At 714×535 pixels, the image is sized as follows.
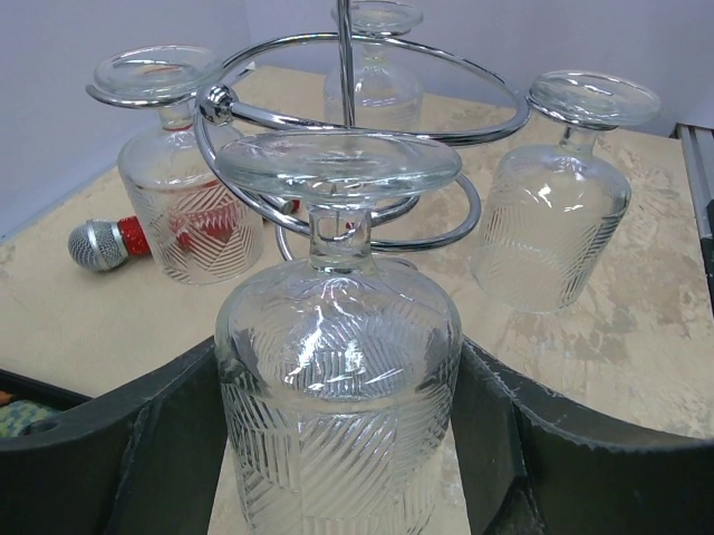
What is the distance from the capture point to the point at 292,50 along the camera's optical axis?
2.584ft

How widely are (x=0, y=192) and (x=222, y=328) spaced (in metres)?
0.541

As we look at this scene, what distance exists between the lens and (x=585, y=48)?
2.025ft

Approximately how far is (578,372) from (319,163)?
1.113ft

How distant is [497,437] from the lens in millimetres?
92

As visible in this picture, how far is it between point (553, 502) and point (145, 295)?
1.384 feet

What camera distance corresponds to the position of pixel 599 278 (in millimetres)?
433

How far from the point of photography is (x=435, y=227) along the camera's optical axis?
0.484 metres

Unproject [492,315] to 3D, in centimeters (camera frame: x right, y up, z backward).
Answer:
(11.8, -4.1, -39.9)

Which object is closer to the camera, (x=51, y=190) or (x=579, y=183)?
(x=579, y=183)

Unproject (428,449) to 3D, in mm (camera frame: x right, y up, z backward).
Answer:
(17, -48, -117)

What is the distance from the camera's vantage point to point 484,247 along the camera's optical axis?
25.1 centimetres

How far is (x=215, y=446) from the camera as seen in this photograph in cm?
12.2

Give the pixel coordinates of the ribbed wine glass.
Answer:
[336,380]

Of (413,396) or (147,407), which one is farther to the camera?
(413,396)

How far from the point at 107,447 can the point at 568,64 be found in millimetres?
744

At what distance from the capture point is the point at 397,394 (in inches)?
4.04

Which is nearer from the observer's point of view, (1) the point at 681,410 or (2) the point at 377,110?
(2) the point at 377,110
